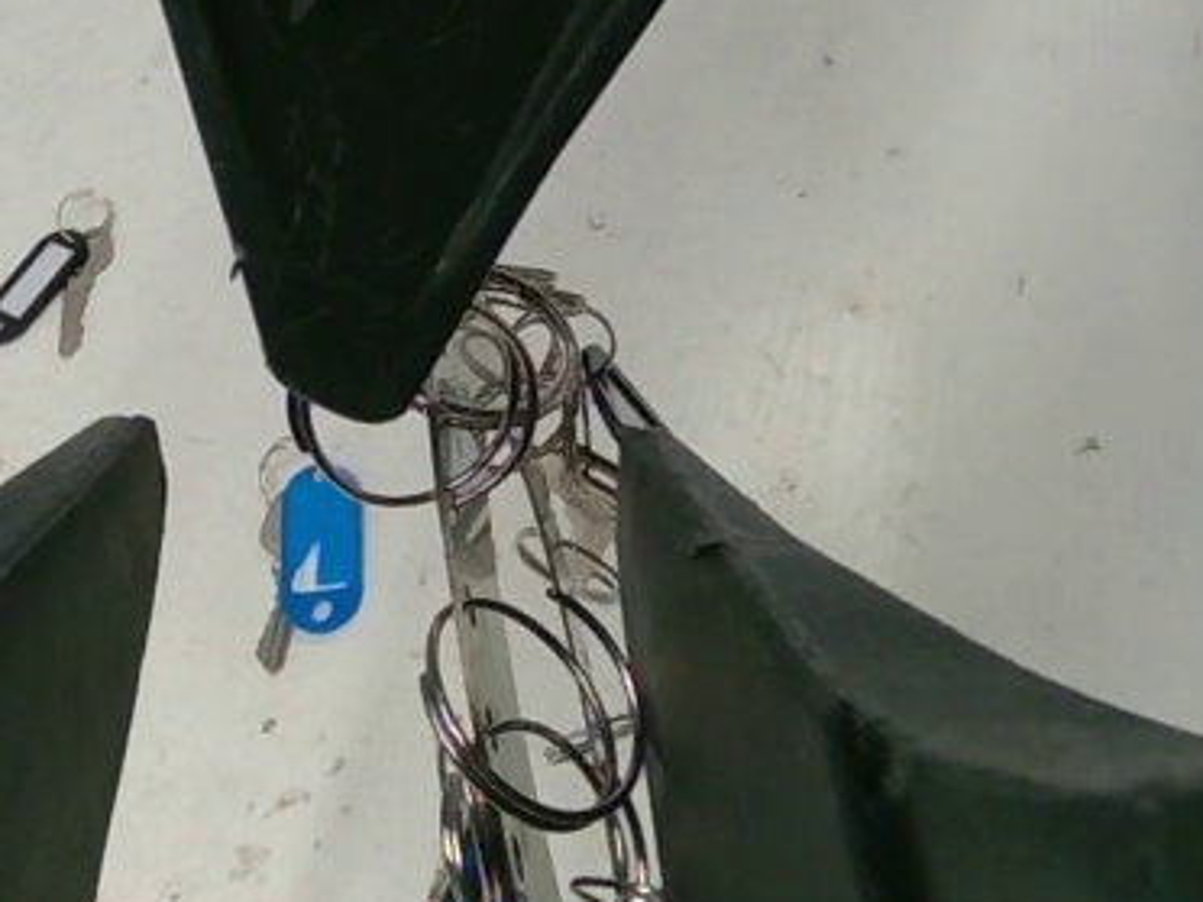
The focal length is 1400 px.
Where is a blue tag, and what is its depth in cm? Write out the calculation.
Location: (321, 518)
Endpoints: (321, 476), (321, 632)
Size in pixels = 632 − 476 = 156 px
True size ≈ 4.3 cm
Depth = focal length × true size ÷ size in pixels = 1400 × 4.3 ÷ 156 = 38.6 cm
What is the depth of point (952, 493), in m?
0.337
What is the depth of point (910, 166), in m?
0.399
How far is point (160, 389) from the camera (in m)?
0.434
